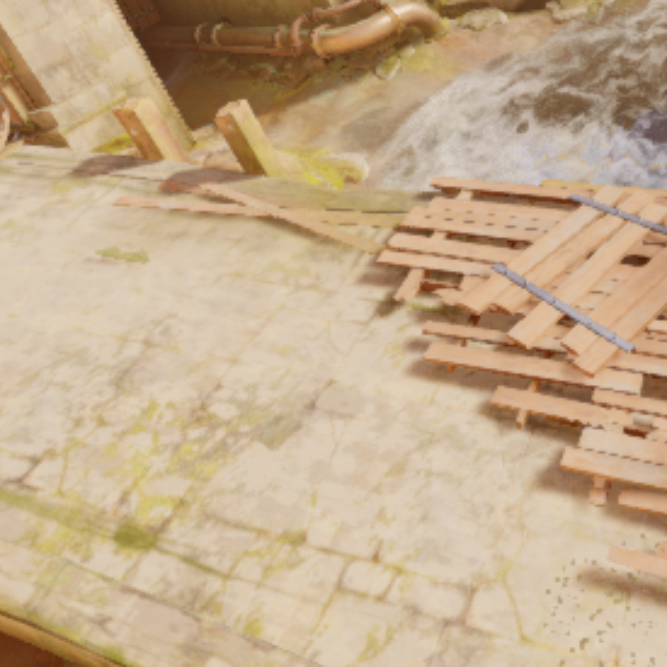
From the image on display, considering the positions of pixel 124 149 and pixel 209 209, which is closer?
pixel 209 209

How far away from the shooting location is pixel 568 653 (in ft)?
18.2

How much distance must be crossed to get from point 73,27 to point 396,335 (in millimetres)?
8752

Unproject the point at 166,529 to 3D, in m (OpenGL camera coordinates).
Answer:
(-1.30, -1.57, -7.35)

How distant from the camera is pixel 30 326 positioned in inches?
395

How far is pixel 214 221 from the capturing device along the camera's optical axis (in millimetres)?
10774

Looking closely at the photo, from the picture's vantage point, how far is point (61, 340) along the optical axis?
9664 millimetres

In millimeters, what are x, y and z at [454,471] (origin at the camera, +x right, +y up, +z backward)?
(1086, -1148, -6868)

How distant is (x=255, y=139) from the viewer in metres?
11.0

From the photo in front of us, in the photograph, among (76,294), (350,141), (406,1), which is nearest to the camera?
(76,294)

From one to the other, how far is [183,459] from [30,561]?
4.42 feet

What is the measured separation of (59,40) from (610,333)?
10430mm

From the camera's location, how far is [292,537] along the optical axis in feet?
22.8

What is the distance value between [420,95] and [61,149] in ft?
21.5

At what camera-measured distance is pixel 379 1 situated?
1587cm

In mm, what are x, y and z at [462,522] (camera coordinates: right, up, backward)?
(1087, -1488, -6519)

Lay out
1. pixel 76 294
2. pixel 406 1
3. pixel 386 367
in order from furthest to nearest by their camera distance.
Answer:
pixel 406 1
pixel 76 294
pixel 386 367

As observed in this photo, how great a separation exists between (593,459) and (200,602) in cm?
327

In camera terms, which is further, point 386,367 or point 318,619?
point 386,367

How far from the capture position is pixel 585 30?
14981 millimetres

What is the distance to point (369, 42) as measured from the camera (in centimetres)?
1556

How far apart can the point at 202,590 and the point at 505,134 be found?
980cm

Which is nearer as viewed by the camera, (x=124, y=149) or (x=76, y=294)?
(x=76, y=294)
